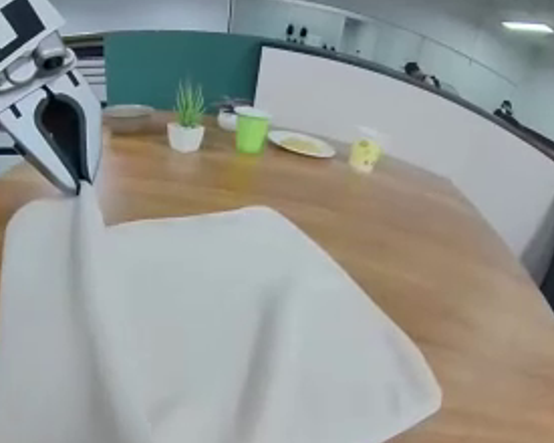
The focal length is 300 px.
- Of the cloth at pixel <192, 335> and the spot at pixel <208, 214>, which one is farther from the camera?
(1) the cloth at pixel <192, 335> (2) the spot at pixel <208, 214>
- (2) the spot at pixel <208, 214>
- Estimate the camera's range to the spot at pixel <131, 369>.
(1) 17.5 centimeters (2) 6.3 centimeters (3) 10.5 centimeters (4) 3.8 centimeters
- (1) 17.5 centimeters
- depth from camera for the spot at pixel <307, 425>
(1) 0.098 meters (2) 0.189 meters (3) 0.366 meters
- (2) 0.189 meters
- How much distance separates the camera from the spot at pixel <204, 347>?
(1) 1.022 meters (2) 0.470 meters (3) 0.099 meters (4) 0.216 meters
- (4) 0.216 meters
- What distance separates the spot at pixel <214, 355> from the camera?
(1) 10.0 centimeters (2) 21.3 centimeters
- (2) 21.3 centimeters
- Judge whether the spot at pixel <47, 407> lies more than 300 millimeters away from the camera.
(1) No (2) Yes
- (1) No
